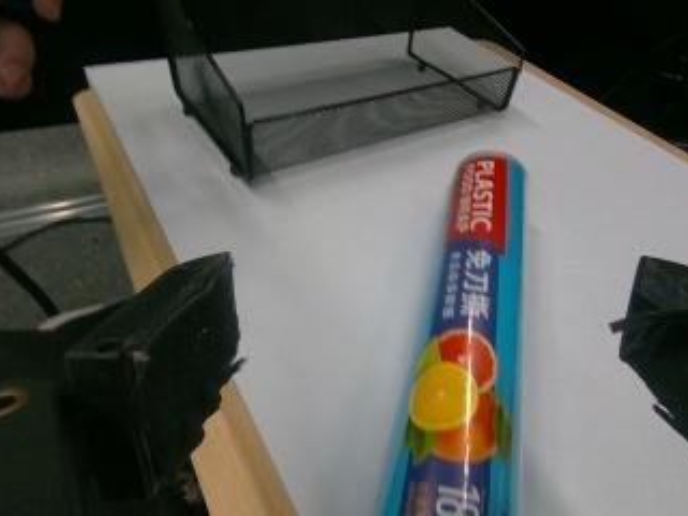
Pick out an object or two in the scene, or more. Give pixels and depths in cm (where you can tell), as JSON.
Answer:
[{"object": "roll", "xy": [469, 332], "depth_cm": 22.2}, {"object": "tray", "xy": [357, 97]}]

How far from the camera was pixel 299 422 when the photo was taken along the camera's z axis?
9.75 inches

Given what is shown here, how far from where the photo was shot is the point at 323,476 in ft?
0.750

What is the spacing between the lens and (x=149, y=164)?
0.403 meters

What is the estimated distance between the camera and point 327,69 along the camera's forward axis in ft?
1.812

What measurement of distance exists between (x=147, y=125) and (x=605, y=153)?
1.494 ft

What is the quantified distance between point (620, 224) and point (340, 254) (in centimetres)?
24.8

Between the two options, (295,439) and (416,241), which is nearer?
(295,439)

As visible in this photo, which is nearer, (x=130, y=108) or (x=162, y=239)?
(x=162, y=239)

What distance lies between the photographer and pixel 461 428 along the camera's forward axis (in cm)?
18.6

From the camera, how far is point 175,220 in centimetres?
35.4

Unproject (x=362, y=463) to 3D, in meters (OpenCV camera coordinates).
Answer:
(0.009, 0.103, 0.234)

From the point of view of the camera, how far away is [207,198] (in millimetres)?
374

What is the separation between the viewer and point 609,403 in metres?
0.264

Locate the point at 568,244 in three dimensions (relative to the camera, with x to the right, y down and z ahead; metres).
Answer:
(0.182, -0.011, 0.364)

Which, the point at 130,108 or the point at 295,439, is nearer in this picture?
the point at 295,439

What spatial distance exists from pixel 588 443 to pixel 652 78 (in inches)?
67.02

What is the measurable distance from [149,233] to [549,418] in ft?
0.958
